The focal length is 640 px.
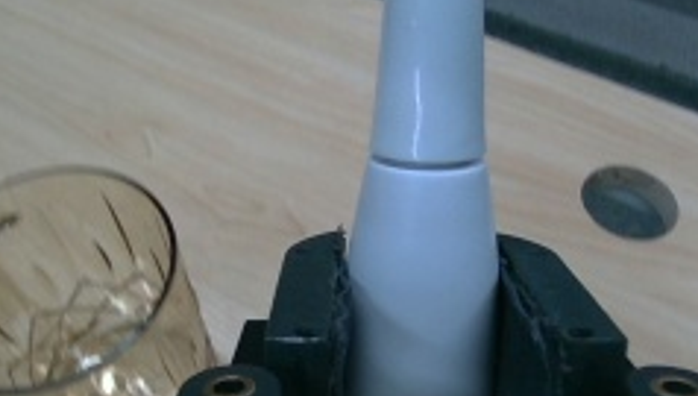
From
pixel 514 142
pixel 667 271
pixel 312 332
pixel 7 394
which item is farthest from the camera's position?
pixel 514 142

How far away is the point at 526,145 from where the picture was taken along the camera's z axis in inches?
14.02

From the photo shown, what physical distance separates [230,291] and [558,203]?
172 mm

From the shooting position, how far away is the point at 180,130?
0.360 meters

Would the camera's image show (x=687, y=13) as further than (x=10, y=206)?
Yes

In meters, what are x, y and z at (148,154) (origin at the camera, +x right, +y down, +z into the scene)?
(-0.108, -0.023, 0.350)

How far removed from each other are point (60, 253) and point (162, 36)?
21.6cm

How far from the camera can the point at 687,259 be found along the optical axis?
1.011ft

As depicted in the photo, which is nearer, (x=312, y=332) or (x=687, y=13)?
(x=312, y=332)

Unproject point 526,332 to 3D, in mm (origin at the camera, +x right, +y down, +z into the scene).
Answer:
(23, 17, 80)

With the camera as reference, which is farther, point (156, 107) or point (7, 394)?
point (156, 107)

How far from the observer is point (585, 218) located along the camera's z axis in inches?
12.77

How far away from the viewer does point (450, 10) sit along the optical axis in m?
0.082

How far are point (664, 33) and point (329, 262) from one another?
1489mm

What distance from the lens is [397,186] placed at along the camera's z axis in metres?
0.085

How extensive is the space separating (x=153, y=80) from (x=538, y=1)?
123.1cm

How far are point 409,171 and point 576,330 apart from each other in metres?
0.029

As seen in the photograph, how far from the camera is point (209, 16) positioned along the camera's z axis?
42.3cm

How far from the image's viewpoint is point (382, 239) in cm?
8.6

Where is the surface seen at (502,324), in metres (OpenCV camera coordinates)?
(0.022, 0.018, 0.090)

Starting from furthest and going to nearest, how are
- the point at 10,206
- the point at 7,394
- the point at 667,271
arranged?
the point at 667,271 > the point at 10,206 > the point at 7,394

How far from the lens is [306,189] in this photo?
33.5cm
